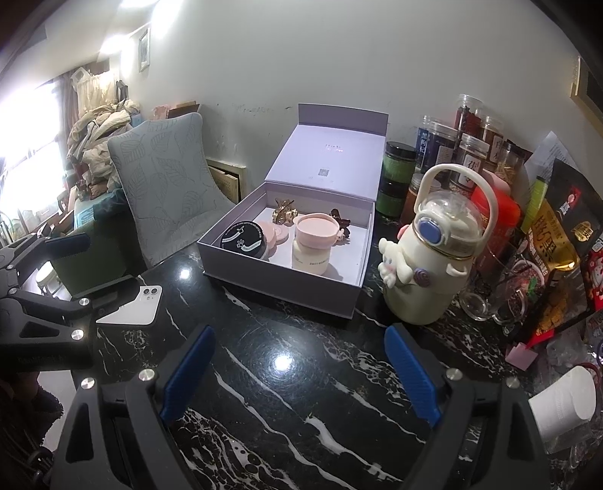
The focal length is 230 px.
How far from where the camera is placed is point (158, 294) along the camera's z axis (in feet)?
0.923

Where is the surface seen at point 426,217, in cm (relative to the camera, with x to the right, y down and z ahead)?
(11.9, -2.8, 20.0)

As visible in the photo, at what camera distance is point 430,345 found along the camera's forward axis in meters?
0.247

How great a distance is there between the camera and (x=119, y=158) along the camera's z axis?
60.4 centimetres

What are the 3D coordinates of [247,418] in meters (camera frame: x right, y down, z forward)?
(-0.053, 0.168, 0.177)

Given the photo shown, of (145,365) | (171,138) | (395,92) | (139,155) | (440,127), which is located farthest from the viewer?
(171,138)

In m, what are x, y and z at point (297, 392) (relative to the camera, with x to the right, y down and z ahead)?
(-0.003, 0.150, 0.204)

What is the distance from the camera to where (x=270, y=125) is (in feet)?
2.533

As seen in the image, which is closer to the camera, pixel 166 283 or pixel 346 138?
pixel 166 283

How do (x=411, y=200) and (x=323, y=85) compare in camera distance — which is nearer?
(x=411, y=200)

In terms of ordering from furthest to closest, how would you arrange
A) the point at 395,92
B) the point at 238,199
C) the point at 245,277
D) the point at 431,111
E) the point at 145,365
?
the point at 238,199 → the point at 395,92 → the point at 431,111 → the point at 245,277 → the point at 145,365

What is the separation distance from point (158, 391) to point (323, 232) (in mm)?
264

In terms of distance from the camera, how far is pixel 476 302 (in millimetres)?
292

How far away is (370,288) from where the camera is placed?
0.326 m

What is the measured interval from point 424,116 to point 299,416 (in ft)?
2.044

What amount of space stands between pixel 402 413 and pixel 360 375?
67mm

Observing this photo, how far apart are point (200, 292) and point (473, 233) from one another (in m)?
0.343

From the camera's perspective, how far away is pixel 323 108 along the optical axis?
1.664 ft

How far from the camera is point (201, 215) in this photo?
91.0 centimetres

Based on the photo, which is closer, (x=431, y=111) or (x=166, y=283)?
(x=166, y=283)

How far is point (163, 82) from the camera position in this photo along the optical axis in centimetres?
110.7

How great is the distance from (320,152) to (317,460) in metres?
0.523

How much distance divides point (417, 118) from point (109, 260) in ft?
4.102
